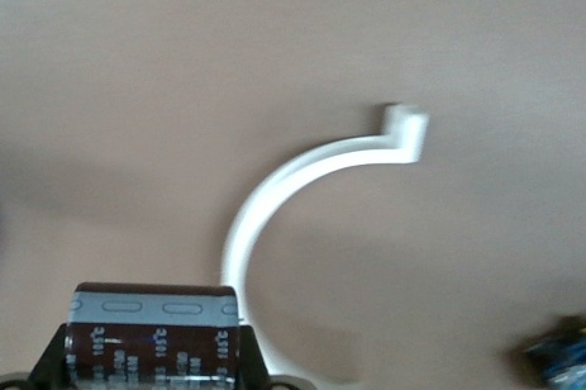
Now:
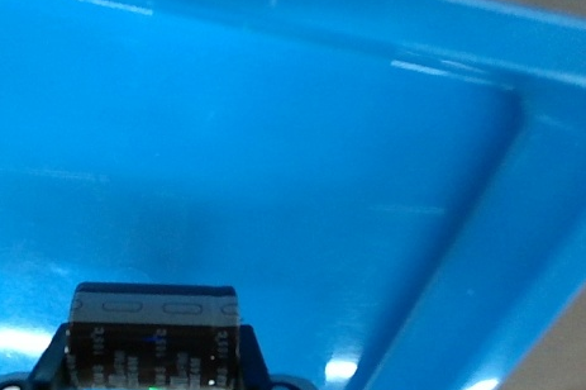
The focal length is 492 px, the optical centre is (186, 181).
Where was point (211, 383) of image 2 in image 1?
moved
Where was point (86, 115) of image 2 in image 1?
out of view
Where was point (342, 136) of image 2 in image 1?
out of view
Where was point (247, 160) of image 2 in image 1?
out of view
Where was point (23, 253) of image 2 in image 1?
out of view
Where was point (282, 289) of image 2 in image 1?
out of view
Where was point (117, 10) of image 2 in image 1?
out of view
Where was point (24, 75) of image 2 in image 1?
out of view
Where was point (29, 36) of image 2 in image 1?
out of view
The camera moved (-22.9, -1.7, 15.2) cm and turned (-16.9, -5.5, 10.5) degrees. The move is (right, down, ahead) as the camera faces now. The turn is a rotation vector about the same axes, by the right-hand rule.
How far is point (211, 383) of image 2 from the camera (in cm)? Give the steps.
Same point in image 1: it moved, so can't triangulate
Estimated depth ≈ 14.1 cm
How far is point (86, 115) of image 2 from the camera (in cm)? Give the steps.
Same point in image 1: out of view, so can't triangulate
Estimated depth ≈ 16.4 cm
